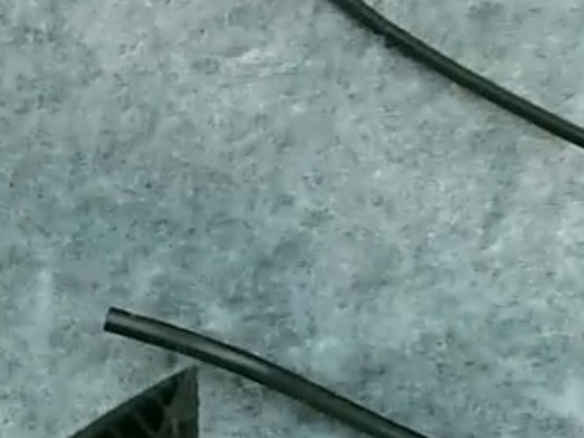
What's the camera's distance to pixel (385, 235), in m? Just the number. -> 0.185
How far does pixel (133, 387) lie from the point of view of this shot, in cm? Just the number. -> 18.9
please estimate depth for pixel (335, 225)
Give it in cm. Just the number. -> 18.5
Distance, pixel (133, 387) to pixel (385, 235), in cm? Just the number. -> 6.5
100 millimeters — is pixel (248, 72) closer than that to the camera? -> no
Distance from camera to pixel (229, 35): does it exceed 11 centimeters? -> yes
